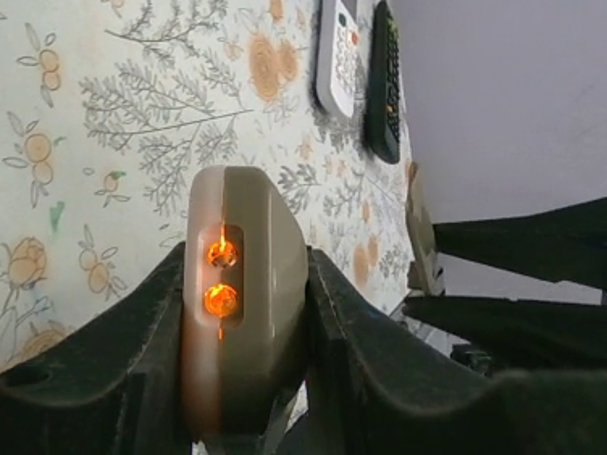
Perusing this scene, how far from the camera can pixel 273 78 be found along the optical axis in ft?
1.410

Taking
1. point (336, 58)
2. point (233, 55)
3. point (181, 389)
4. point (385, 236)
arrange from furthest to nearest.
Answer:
point (385, 236) → point (336, 58) → point (233, 55) → point (181, 389)

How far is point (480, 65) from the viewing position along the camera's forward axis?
765 millimetres

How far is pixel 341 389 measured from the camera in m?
0.076

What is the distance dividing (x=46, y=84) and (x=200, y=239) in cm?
16.8

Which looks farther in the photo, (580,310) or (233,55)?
(233,55)

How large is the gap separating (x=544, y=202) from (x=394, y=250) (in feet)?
0.721

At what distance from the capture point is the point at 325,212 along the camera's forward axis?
50.1cm

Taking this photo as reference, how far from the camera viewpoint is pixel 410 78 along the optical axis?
79.8 centimetres

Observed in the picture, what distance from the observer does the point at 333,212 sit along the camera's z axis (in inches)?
20.31

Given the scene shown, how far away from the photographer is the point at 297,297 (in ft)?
0.378

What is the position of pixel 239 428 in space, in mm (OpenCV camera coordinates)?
(-10, 32, 102)

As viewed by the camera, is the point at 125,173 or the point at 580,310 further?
the point at 125,173

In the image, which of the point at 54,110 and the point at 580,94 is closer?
the point at 54,110

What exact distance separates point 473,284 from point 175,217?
0.610 m

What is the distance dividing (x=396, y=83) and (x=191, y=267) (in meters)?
0.569

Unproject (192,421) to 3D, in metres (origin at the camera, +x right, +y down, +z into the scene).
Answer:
(-0.018, 0.031, 0.102)

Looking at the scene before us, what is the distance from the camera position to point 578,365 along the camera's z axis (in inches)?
8.24

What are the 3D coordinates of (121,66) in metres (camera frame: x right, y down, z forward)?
(-0.084, -0.074, 0.283)

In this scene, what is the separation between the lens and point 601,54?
717 mm

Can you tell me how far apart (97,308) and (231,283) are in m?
0.175

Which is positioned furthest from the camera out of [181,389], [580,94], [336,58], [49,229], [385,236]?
[580,94]

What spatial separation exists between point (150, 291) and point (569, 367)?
0.156 meters
